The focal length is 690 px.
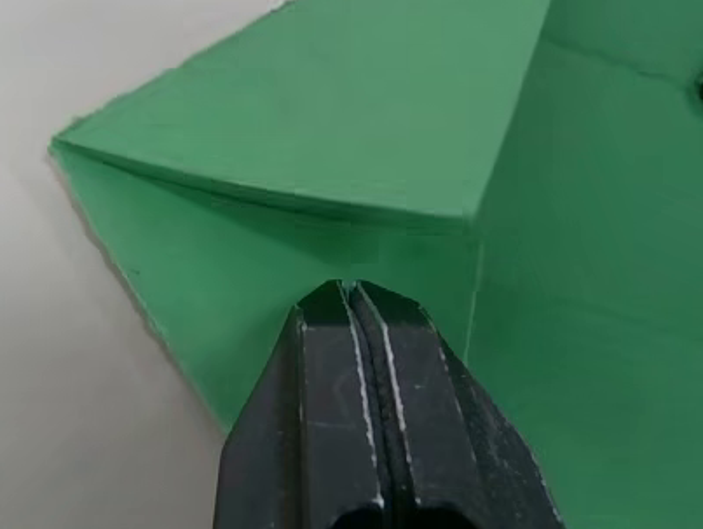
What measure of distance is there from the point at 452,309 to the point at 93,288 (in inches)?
2.18

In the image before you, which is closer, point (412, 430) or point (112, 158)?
point (412, 430)

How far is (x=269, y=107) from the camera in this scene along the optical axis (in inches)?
4.40

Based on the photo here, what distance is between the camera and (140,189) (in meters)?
0.108

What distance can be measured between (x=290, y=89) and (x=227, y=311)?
0.039 metres

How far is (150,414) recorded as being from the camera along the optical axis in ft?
0.320

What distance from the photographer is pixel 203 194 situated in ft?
0.351

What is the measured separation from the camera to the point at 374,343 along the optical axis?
0.235 feet

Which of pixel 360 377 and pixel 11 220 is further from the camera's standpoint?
pixel 11 220

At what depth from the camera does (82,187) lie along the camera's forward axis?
0.109 meters

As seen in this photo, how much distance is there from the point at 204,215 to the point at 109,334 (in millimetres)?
23

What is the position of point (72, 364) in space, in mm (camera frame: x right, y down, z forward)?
(-42, 15, 100)

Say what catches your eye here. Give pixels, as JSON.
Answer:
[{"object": "sheet", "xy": [313, 123]}]

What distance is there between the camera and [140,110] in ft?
0.369

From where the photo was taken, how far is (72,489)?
9.3cm

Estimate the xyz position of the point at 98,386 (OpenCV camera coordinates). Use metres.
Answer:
(-0.037, 0.018, 0.099)

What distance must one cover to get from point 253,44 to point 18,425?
73 mm
